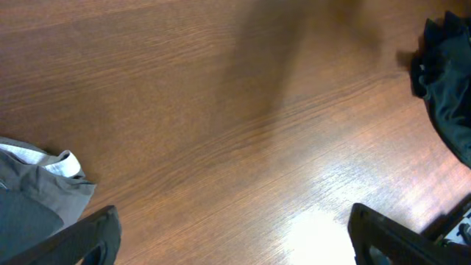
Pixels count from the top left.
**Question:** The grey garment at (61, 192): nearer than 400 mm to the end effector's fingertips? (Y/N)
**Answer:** Y.

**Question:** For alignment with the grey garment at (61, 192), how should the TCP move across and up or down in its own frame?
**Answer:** 200 mm left and 108 mm down.

